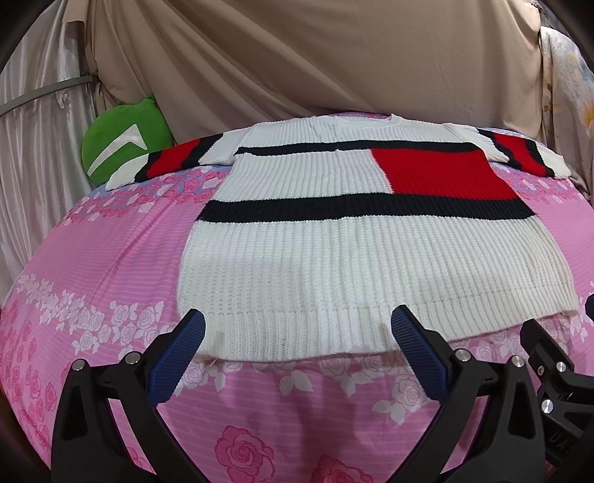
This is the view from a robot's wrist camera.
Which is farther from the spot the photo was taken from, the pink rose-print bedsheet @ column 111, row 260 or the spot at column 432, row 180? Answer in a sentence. From the camera's viewpoint, the farther of the pink rose-print bedsheet @ column 111, row 260 and the spot at column 432, row 180 is the spot at column 432, row 180.
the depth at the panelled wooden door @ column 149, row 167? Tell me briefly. This photo doesn't show any panelled wooden door.
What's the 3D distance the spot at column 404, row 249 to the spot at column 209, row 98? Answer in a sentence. The real-world distance between the spot at column 404, row 249 and the spot at column 209, row 98 is approximately 61.3 cm.
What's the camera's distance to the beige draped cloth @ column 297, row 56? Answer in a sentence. The beige draped cloth @ column 297, row 56 lies at roughly 38.5 cm from the camera.
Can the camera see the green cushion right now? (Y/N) Y.
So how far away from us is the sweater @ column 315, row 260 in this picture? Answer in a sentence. In camera coordinates, the sweater @ column 315, row 260 has a depth of 17.8 cm.
